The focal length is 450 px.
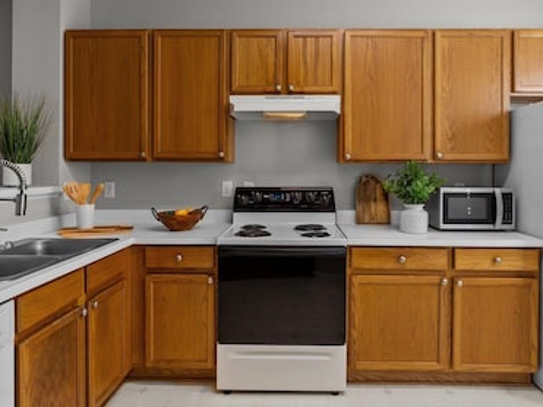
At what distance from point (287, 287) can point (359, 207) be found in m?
0.96

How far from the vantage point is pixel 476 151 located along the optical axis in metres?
2.90

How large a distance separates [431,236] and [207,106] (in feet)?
5.45

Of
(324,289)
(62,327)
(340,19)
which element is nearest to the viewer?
(62,327)

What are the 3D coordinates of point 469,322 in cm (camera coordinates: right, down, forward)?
(117, 70, 266)

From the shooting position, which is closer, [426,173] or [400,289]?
[400,289]

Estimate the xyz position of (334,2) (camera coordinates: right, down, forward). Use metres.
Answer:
(0.47, -1.48, 3.19)

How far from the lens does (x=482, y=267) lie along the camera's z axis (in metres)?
2.64

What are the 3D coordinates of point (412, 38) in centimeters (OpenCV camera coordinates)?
(93, -109, 285)

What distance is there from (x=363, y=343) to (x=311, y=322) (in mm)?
360

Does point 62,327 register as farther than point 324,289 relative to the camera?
No

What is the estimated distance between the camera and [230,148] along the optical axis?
307cm

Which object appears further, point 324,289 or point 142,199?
point 142,199

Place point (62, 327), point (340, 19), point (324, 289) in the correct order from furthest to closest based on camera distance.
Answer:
point (340, 19) → point (324, 289) → point (62, 327)

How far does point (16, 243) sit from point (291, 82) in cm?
185

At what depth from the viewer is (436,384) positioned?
2771mm

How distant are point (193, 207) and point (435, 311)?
1801mm

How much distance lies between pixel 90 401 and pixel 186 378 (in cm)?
71

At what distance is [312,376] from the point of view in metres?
2.63

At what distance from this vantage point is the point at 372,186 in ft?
10.6

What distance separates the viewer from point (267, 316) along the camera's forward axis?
2.63 meters

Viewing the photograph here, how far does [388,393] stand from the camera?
2678 millimetres

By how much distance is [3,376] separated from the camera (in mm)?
1608
